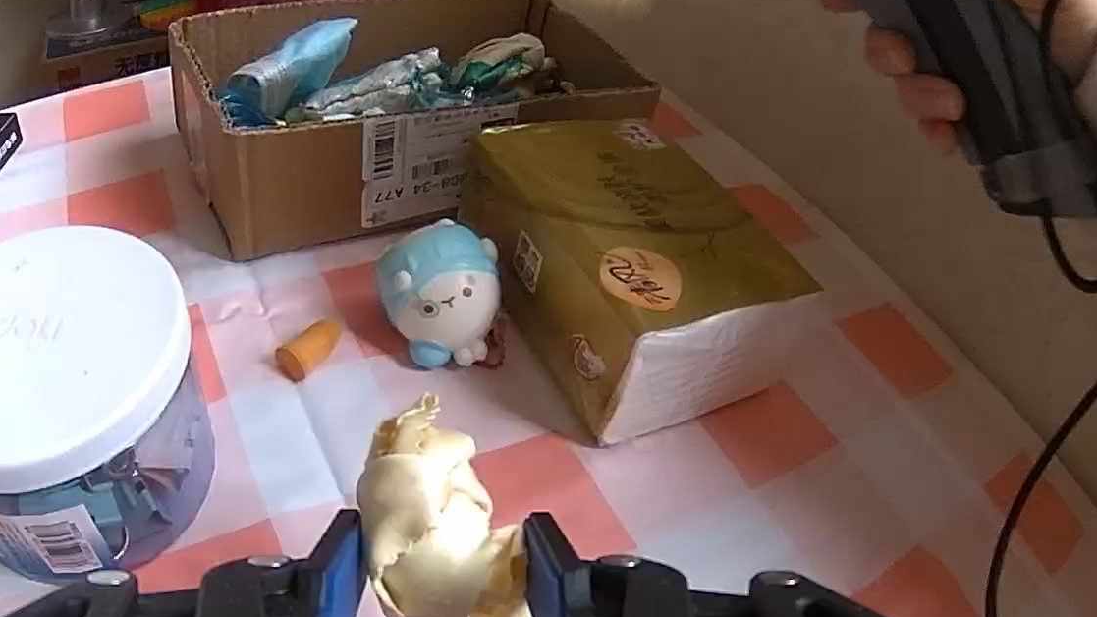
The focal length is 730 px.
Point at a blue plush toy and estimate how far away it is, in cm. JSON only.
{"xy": [441, 305], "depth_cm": 26.7}
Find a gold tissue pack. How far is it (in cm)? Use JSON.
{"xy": [632, 265], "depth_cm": 24.8}
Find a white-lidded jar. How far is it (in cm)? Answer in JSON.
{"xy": [48, 383], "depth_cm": 17.8}
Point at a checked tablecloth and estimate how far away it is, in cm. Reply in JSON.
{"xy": [770, 481], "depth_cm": 26.3}
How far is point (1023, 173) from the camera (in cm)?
16.5
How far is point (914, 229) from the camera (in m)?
0.35
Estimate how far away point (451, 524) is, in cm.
13.8
